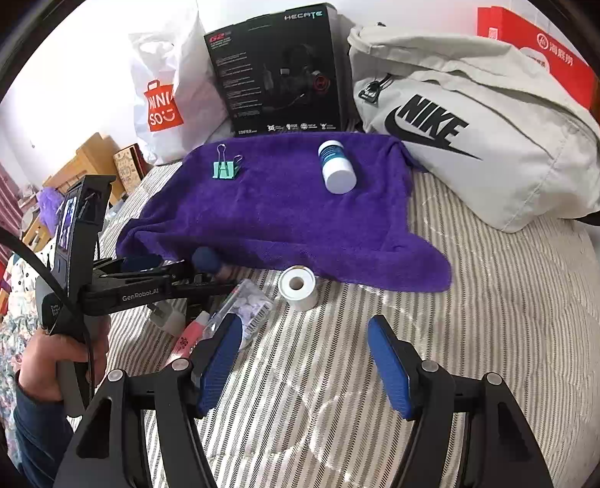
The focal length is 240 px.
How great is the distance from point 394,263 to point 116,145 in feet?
3.302

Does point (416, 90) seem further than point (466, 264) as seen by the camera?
Yes

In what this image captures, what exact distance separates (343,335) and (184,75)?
439mm

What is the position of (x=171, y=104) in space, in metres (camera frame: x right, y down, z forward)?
(-0.221, -0.243, 0.310)

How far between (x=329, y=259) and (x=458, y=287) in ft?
0.412

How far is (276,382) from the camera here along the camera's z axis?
0.163m

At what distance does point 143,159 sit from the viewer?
2.216ft

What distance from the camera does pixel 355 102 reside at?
1.064 feet

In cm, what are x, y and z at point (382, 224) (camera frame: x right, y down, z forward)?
(8.5, -2.1, 23.5)

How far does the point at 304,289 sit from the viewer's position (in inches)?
7.06

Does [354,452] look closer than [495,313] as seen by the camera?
Yes

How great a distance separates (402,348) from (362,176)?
24.2 cm

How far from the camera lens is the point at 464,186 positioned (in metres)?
0.217

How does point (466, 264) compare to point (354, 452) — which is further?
point (466, 264)

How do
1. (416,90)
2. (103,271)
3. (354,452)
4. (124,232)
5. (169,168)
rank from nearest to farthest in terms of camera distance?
1. (354,452)
2. (103,271)
3. (416,90)
4. (124,232)
5. (169,168)

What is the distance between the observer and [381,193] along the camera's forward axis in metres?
0.261

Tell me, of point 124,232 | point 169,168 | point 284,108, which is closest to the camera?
point 124,232

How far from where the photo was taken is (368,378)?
153 millimetres

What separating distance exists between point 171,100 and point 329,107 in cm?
26.9

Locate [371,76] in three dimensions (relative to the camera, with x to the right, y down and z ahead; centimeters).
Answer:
(10.3, -25.2, 27.6)

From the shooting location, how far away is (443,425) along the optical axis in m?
0.042

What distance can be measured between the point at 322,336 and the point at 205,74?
434mm

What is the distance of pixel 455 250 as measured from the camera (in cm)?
20.5
